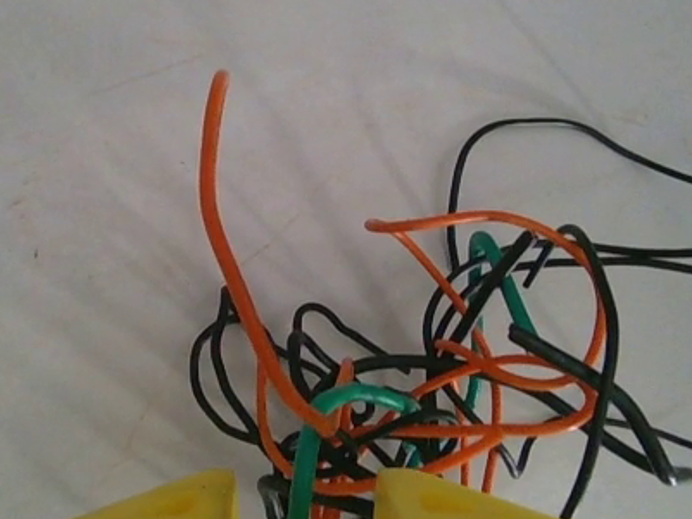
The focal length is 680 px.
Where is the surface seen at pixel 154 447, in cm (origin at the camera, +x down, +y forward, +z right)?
(3.9, 14.0, -4.0)

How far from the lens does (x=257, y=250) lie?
149 mm

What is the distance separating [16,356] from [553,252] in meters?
0.125

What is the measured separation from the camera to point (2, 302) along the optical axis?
13.3 centimetres

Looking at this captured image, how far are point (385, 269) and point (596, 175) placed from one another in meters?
0.062

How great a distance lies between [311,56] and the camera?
0.156 metres

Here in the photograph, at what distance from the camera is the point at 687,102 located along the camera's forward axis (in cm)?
18.6

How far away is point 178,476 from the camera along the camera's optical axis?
0.141m

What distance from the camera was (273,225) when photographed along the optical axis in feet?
0.494

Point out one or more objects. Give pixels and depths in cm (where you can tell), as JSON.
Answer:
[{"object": "white counter", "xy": [2, 97], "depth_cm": 13.5}, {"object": "cables", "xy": [432, 371]}]

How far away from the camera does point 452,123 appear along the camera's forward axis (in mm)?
165

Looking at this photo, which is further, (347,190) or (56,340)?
(347,190)

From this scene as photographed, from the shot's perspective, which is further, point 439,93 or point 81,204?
point 439,93

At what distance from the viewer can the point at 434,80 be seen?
16.5cm

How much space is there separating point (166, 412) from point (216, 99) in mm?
69

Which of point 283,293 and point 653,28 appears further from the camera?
point 653,28

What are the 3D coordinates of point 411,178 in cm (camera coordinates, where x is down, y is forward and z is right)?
(-1.9, 16.1, 1.5)

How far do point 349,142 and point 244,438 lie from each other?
0.070m
